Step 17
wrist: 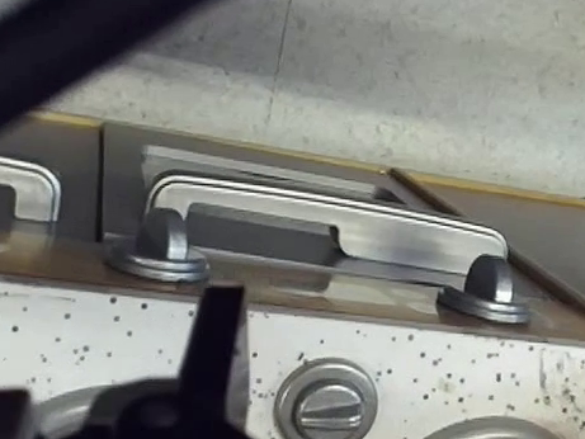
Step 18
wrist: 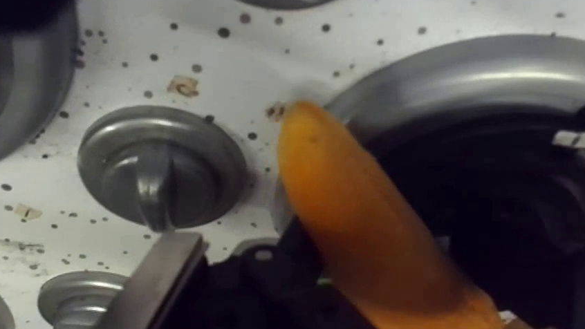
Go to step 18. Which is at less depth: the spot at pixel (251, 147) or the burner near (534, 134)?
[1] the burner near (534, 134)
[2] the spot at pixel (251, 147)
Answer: 1
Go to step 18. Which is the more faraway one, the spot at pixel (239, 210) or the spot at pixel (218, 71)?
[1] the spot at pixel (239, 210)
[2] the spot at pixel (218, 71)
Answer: 1
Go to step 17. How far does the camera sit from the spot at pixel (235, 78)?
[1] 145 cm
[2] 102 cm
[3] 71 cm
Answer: 2
